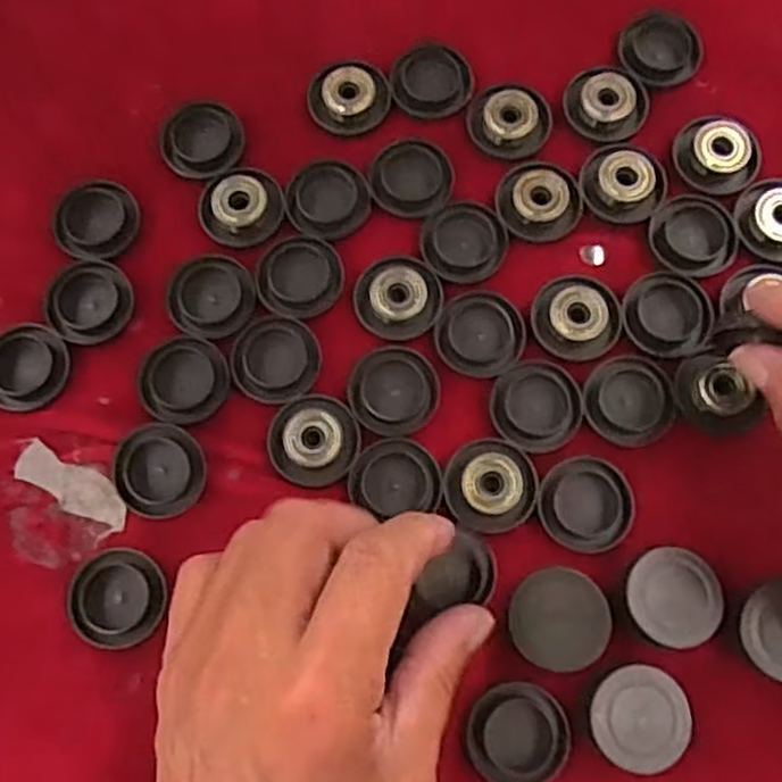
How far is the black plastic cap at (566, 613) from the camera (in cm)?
27.2
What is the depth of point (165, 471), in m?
0.287
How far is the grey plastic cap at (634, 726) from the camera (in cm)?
26.6
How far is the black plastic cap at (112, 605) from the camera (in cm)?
28.6
